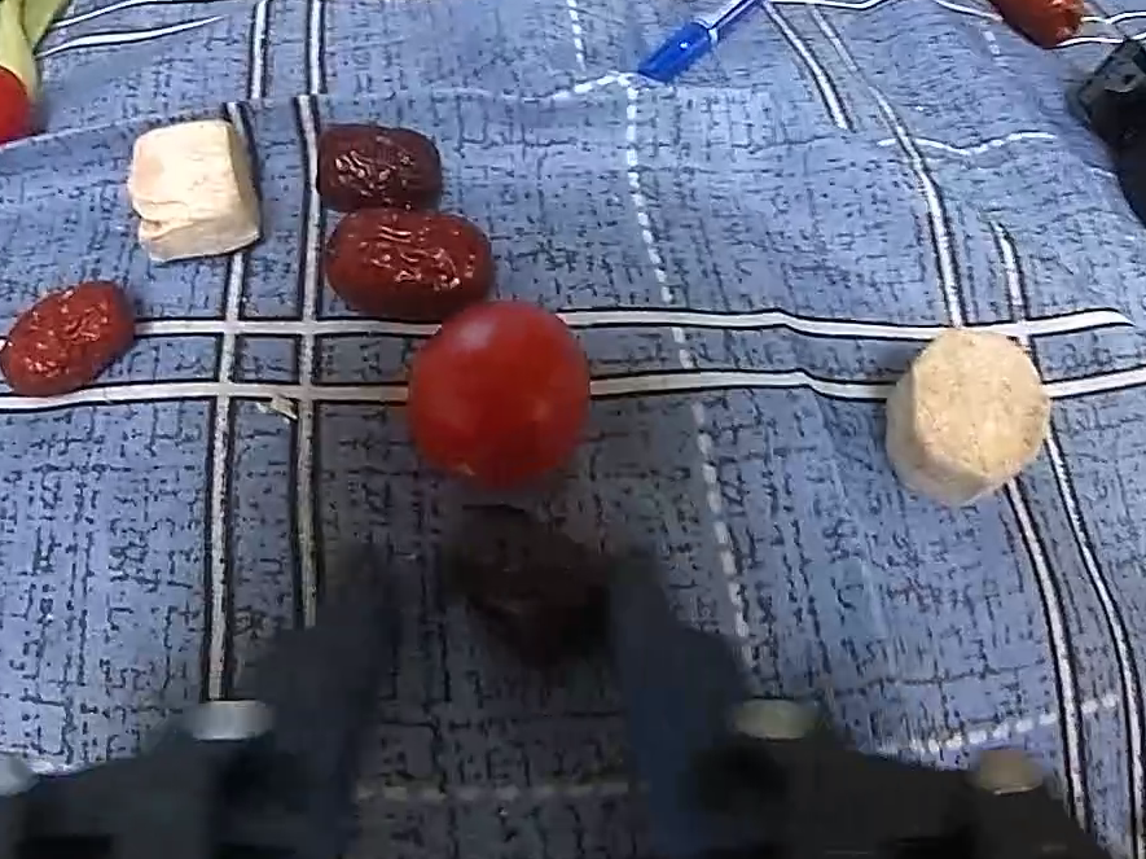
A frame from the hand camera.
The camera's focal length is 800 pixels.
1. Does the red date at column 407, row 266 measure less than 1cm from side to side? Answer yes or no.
no
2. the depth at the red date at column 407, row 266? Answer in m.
0.144m
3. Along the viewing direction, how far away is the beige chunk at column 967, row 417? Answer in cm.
12.3cm
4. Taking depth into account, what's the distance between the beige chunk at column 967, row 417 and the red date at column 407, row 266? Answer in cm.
10.5cm
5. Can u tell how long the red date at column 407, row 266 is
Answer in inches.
1.2in
